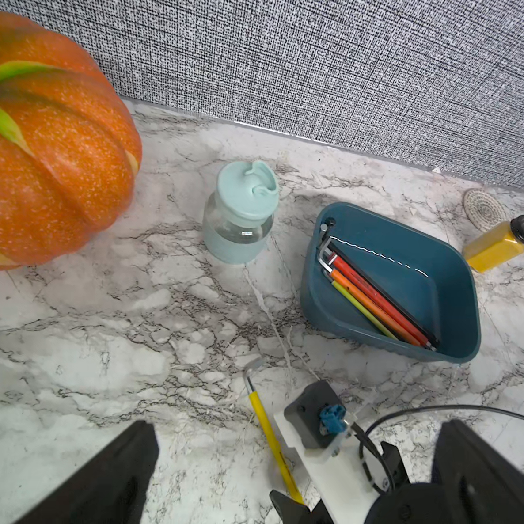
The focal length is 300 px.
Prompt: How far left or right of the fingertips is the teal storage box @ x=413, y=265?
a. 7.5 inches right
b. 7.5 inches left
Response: a.

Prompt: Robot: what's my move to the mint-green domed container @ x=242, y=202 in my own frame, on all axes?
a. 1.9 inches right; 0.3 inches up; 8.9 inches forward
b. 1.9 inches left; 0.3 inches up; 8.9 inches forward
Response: b.

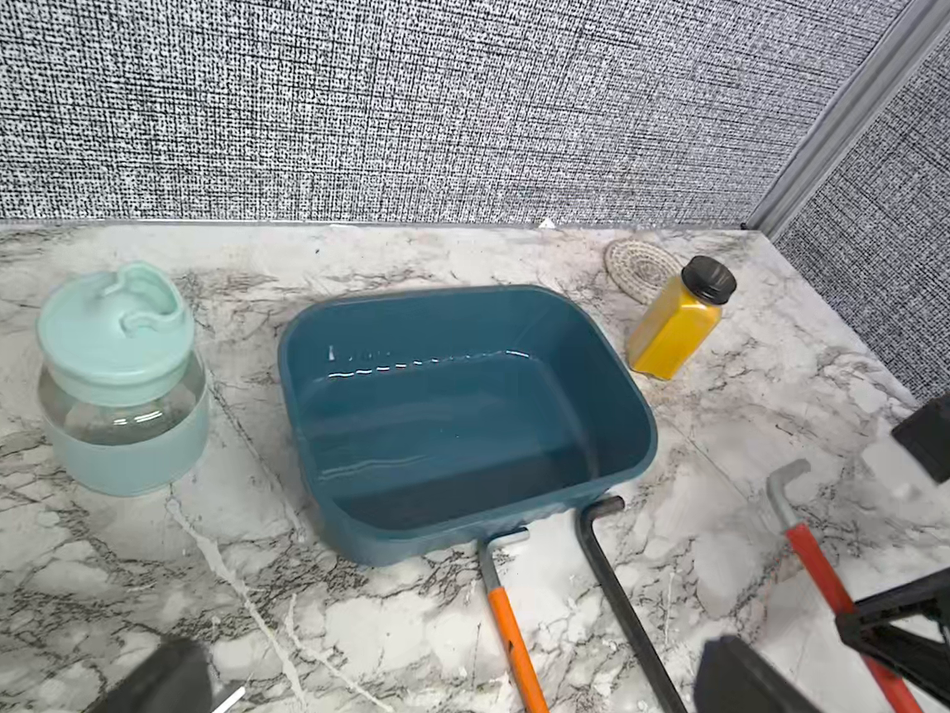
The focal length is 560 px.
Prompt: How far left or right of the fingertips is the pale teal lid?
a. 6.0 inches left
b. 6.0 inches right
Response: a.

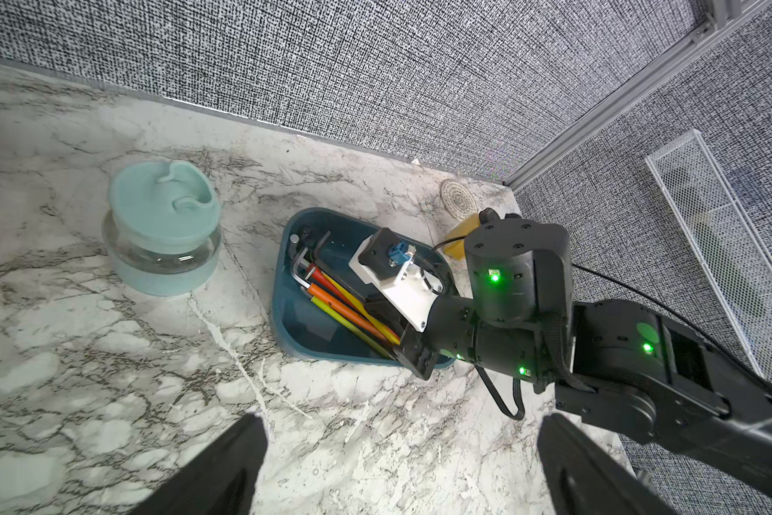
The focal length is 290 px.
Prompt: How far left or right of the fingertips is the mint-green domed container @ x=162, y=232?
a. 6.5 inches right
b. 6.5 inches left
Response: b.

